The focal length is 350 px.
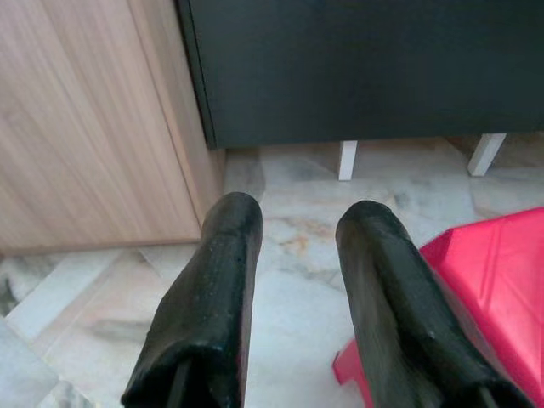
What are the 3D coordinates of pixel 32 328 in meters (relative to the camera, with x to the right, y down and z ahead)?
(-0.530, 0.271, 0.746)

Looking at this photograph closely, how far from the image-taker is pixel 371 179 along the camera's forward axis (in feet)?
3.396

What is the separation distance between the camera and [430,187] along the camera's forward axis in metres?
1.001

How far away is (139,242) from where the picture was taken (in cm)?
79.2

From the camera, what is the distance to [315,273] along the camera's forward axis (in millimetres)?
819

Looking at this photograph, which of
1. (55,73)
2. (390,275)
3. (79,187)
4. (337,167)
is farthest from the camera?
(337,167)

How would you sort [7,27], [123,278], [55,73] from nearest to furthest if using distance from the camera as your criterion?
[7,27] < [55,73] < [123,278]

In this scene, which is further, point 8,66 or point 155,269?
point 155,269

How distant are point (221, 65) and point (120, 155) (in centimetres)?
25.5

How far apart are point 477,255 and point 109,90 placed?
20.73 inches

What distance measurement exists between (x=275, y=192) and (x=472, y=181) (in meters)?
0.584

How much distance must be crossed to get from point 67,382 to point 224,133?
600mm

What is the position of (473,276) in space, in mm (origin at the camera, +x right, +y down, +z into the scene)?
(176, 64, 302)

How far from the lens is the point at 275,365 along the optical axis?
2.229 ft

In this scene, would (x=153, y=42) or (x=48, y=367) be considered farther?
(x=48, y=367)

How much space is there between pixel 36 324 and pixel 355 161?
945 mm

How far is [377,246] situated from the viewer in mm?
75

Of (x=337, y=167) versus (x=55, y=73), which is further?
(x=337, y=167)

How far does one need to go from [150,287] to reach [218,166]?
1.150 feet

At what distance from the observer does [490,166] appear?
105.3 centimetres

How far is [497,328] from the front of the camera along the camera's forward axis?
0.885 ft

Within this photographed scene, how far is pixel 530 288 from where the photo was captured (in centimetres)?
29.4

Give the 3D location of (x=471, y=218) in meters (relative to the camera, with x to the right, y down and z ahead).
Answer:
(0.528, 0.038, 0.913)
